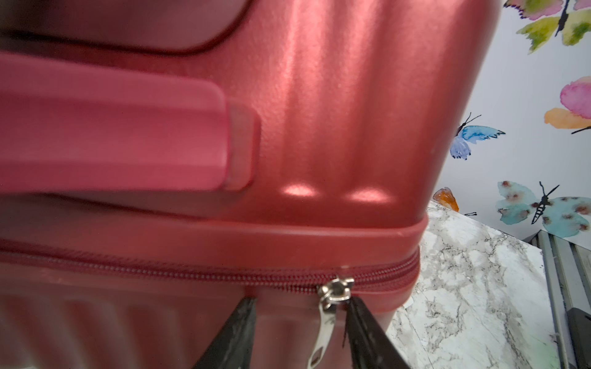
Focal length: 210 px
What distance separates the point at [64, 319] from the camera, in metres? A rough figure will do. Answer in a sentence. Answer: The distance from the camera to the point at [64, 319] is 0.10 meters.
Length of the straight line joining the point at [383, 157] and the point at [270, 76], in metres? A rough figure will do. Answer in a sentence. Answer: The Euclidean distance from the point at [383, 157] to the point at [270, 76] measures 0.05 meters.
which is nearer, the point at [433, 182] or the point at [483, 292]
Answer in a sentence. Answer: When the point at [433, 182] and the point at [483, 292] are compared by distance to the camera, the closer is the point at [433, 182].
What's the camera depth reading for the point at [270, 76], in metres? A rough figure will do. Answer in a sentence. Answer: Looking through the camera, the point at [270, 76] is about 0.06 meters away.
